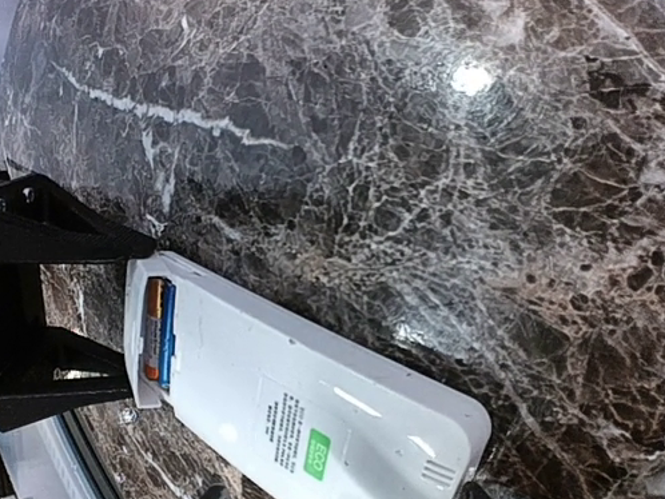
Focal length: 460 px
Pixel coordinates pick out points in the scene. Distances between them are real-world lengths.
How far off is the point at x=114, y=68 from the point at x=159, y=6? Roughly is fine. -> Roughly 2 inches
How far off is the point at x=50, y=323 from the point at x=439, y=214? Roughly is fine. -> Roughly 12 inches
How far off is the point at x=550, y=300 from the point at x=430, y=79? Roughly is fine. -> Roughly 2 inches
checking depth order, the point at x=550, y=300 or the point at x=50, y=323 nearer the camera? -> The point at x=550, y=300
